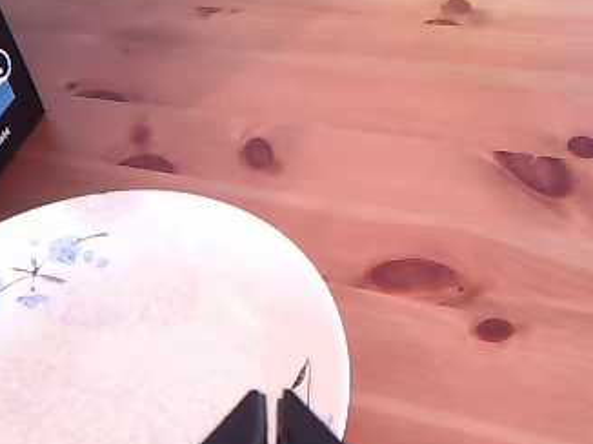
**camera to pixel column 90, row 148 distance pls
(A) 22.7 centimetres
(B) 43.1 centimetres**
(B) 43.1 centimetres

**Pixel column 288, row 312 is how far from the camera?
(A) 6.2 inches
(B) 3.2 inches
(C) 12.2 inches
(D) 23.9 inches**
(C) 12.2 inches

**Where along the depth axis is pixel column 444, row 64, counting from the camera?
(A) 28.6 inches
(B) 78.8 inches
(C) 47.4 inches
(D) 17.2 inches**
(D) 17.2 inches

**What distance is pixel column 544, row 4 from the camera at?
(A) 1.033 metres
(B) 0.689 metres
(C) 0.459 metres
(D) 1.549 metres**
(C) 0.459 metres

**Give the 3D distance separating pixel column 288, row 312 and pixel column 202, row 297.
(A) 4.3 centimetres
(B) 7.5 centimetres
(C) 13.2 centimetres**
(A) 4.3 centimetres

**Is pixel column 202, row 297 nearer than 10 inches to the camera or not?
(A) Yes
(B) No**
(B) No

